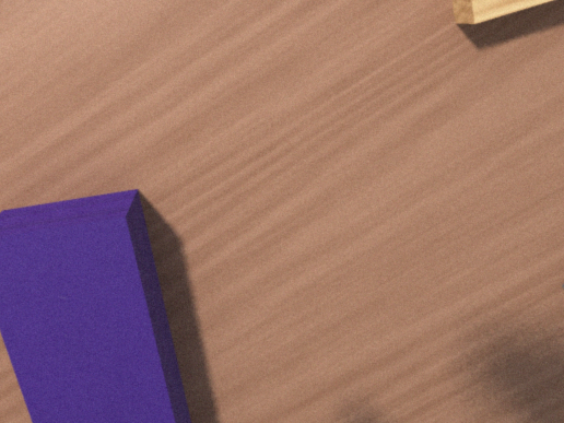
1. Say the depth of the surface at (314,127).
Its depth is about 0.245m.
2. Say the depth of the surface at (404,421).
Its depth is about 0.301m.
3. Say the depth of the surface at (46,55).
Its depth is about 0.223m.
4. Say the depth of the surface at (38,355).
Its depth is about 0.225m.
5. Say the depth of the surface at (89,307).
Its depth is about 0.221m.
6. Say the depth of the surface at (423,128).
Its depth is about 0.250m.
